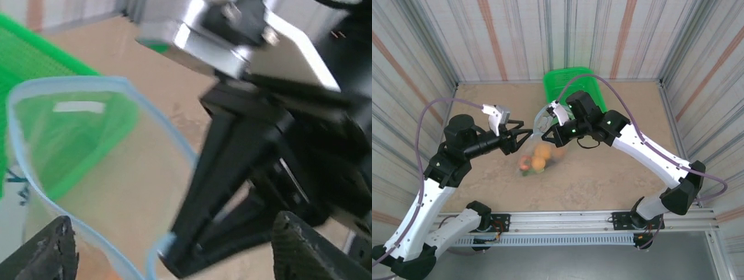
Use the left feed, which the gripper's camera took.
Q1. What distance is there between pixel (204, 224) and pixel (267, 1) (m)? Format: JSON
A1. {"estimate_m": 0.10}

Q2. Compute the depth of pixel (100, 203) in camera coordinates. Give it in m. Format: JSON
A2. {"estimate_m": 0.52}

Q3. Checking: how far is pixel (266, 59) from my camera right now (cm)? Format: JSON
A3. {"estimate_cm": 17}

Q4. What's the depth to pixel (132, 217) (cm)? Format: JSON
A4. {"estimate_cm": 52}

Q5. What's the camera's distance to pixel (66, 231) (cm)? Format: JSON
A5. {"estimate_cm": 9}

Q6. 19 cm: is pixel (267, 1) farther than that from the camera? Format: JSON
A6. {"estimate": false}

